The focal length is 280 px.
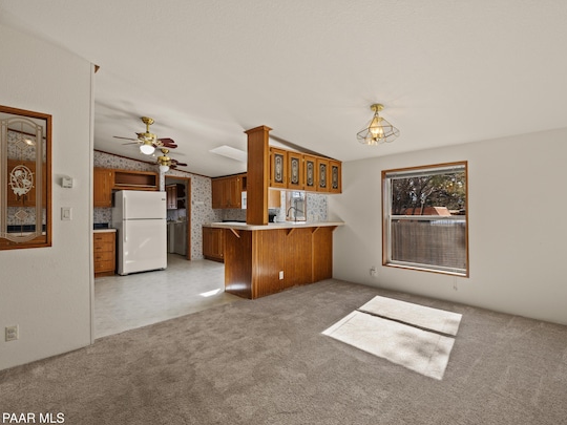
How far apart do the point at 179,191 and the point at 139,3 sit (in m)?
6.91

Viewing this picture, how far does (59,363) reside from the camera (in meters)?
2.30

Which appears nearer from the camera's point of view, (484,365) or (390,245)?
(484,365)

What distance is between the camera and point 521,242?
3.18 m

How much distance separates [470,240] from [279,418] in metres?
3.25

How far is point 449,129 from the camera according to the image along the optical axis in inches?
129

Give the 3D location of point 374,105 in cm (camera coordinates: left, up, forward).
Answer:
(-94, 110, 287)

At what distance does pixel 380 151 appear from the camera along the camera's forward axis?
432 centimetres

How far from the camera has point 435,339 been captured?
8.55 ft

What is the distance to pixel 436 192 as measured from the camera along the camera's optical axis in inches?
158

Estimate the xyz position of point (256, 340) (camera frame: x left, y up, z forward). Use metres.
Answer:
(0.24, -1.21, 2.66)

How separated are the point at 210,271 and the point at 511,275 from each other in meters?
5.17

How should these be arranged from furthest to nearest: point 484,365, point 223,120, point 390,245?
point 390,245, point 223,120, point 484,365

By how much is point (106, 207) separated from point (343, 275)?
209 inches

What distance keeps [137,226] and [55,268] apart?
362 centimetres

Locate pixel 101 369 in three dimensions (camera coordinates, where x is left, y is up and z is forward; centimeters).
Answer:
(138, -120, 220)

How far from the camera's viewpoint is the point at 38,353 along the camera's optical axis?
2356 mm

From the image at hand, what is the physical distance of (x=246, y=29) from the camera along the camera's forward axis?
80.4 inches

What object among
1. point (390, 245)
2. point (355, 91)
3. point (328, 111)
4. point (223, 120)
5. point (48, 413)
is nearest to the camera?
point (48, 413)

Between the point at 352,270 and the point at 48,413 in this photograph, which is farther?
the point at 352,270

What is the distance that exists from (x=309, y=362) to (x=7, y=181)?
273cm

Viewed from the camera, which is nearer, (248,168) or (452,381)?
(452,381)

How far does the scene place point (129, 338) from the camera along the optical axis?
2760 millimetres
